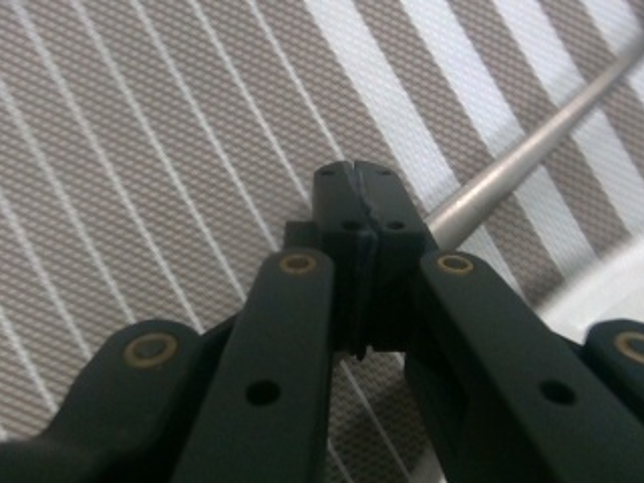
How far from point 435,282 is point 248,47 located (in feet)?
0.245

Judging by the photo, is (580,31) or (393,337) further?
(580,31)

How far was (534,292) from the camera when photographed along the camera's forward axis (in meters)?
0.110

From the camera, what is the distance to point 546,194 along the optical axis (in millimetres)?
112

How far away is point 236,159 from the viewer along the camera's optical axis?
0.347 ft

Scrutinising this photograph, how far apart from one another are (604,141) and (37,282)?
0.477 ft

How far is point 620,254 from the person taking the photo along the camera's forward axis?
0.112m

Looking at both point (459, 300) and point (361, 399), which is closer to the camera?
point (459, 300)

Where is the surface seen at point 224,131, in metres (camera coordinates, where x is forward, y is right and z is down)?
(0.106, -0.024, -0.027)

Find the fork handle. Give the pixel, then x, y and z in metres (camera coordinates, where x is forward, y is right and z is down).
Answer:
(540, 137), at (0.113, 0.057, -0.027)

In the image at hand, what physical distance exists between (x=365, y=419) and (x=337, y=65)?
0.087 metres

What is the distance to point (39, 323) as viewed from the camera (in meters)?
0.099

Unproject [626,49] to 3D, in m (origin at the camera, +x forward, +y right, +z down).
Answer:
(0.117, 0.083, -0.052)

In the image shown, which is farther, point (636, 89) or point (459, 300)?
point (636, 89)

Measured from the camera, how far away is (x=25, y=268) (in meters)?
0.100

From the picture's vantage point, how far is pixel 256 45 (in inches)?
4.25

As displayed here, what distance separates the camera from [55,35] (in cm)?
10.4

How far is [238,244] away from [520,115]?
7.9 cm
